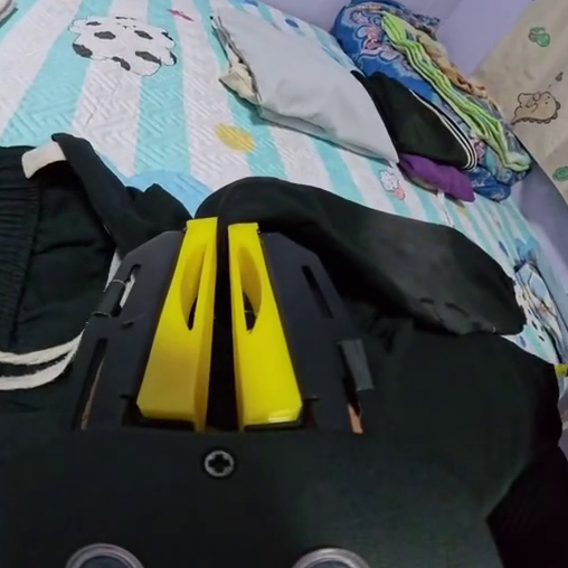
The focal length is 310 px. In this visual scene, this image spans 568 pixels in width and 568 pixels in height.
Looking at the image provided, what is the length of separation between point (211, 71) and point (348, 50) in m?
1.035

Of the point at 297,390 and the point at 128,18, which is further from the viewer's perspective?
the point at 128,18

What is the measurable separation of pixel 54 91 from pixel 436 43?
5.765ft

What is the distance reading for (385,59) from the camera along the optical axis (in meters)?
1.031

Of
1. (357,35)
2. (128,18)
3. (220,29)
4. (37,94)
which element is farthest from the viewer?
(357,35)

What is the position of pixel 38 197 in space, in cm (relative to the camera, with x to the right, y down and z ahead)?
(-18.1, -5.8, 18.1)

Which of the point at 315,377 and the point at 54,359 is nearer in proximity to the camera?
the point at 315,377

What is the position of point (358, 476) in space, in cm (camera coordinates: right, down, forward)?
(1.5, 3.7, 5.5)

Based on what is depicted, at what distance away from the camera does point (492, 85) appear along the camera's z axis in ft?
3.767

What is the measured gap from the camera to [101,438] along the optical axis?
0.052 meters

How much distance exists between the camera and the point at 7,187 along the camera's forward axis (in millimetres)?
168

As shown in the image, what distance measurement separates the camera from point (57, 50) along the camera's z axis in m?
0.272

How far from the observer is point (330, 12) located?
1152 millimetres

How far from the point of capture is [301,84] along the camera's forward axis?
44.3 centimetres

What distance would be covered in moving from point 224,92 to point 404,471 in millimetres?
532

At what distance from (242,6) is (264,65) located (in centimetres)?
74.5

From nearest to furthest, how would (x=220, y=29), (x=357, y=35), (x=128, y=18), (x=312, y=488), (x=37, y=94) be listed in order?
(x=312, y=488), (x=37, y=94), (x=128, y=18), (x=220, y=29), (x=357, y=35)

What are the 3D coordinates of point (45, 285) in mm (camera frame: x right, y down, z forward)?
(-154, 8, 168)

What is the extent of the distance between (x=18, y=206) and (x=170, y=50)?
420 millimetres

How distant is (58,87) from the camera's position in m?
0.255

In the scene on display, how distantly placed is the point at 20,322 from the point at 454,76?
4.860 feet

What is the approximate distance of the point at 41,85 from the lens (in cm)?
24.1

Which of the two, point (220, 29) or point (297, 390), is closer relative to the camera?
point (297, 390)
